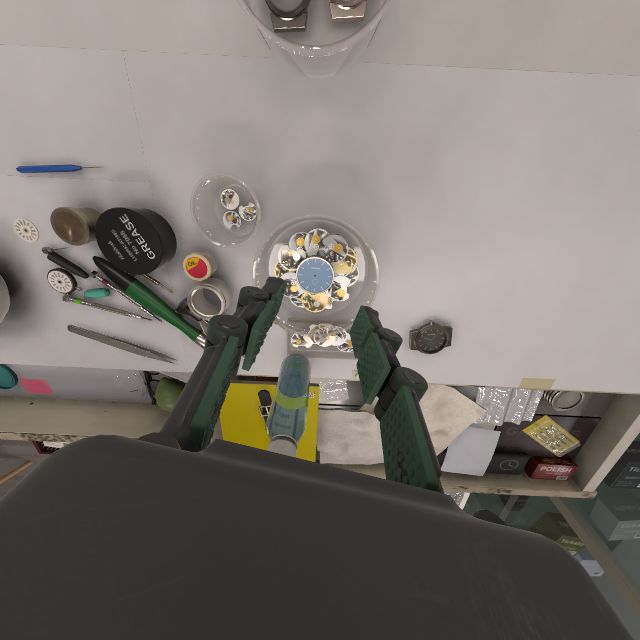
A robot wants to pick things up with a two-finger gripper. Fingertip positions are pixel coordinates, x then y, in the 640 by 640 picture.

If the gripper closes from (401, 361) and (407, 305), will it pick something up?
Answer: No

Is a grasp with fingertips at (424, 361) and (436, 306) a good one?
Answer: Yes

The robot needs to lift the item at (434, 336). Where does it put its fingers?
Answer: [[418, 365], [443, 302]]

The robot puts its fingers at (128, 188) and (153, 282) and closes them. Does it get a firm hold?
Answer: Yes

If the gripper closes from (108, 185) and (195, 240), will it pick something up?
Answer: No

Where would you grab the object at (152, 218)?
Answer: [[123, 194], [163, 278]]

